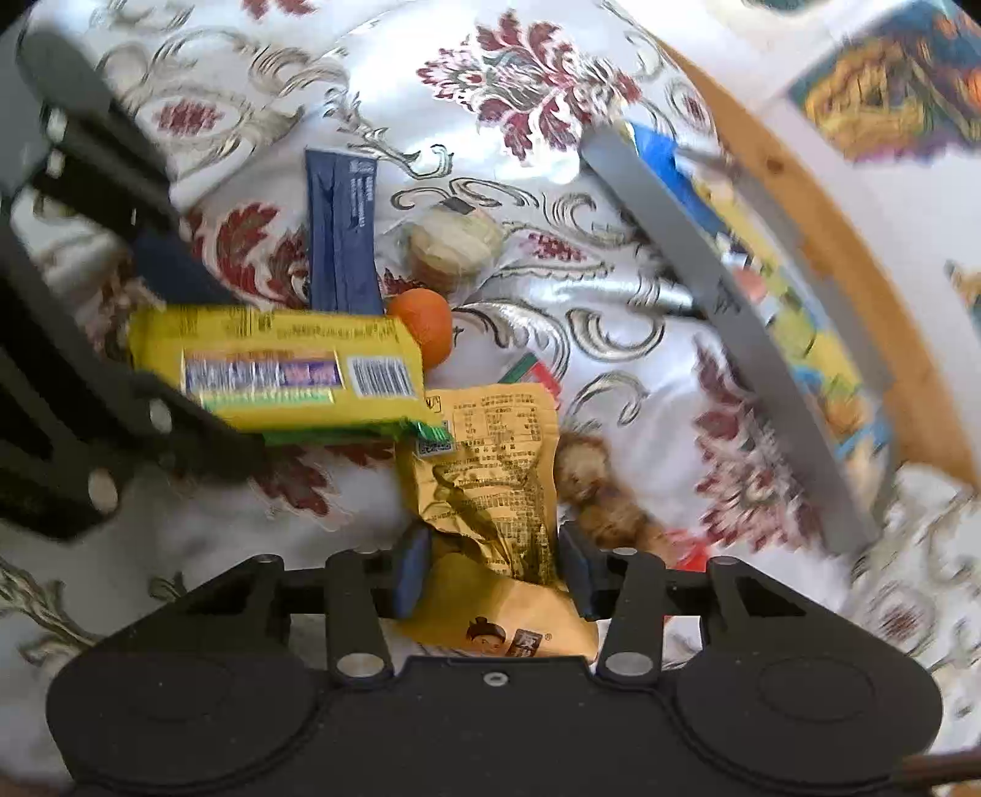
Q1. If I'm looking through this camera, how far away is the yellow snack bar at <284, 374>? Answer in mm. Format: JSON
A1. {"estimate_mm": 130}

Q2. From the yellow snack bar at <284, 374>, how far is the gold snack bag at <485, 488>? Answer in mm. Format: JSON
A2. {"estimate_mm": 71}

Q3. What's the gold snack bag at <485, 488>'s width? Answer in mm. Format: JSON
A3. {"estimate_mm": 49}

